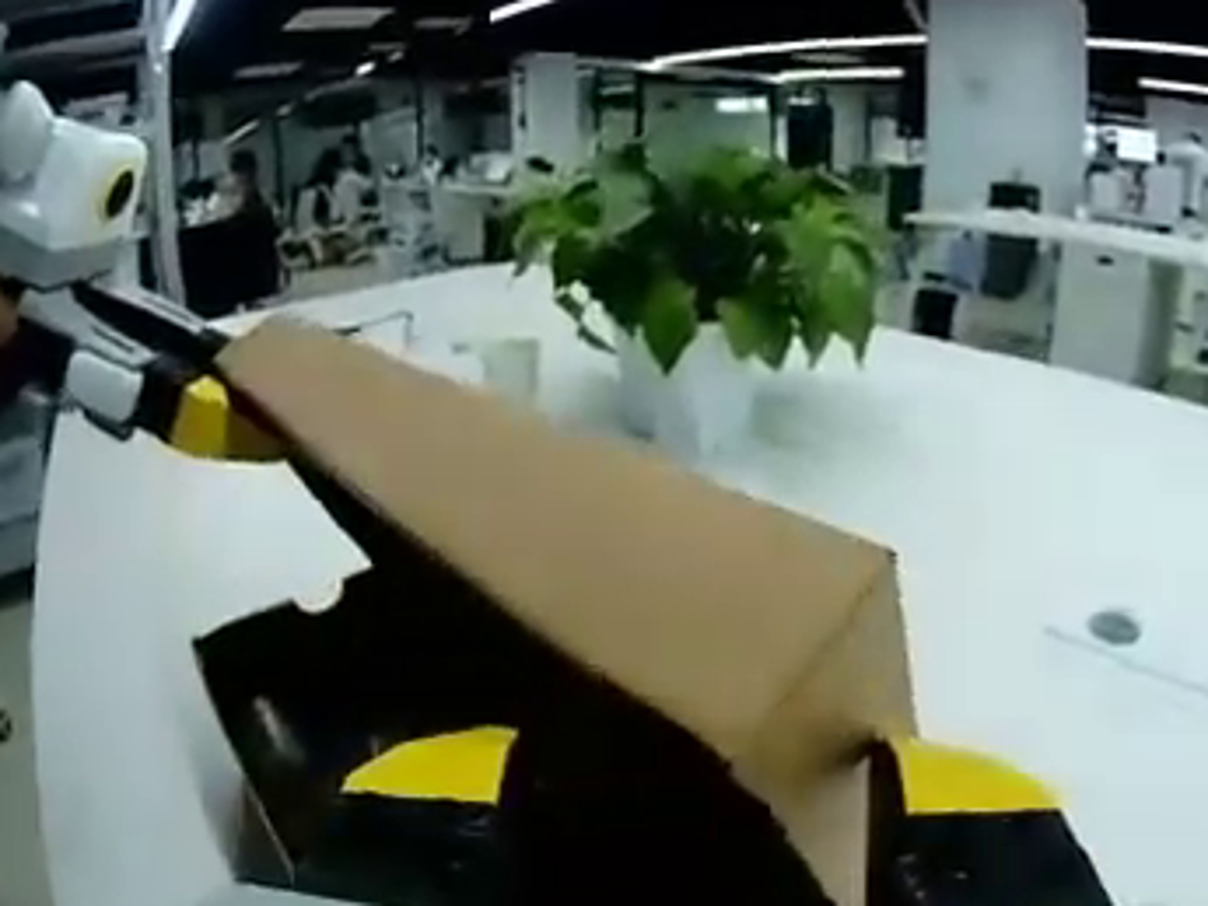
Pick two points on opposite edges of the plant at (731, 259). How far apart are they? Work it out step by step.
Actual size: about 33.8 cm
Edges: (515, 252), (871, 264)
Size in the image = sqrt((871 - 515)^2 + (264 - 252)^2) = 356 px
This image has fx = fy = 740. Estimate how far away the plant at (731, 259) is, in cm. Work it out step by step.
Distance from the camera = focal length * actual size / size in the image = 740 * 33.8 / 356 = 70.3 cm
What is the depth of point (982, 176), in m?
5.179
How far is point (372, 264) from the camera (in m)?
5.135
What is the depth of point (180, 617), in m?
0.424
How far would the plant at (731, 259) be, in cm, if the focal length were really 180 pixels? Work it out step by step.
Distance from the camera = focal length * actual size / size in the image = 180 * 33.8 / 356 = 17.1 cm
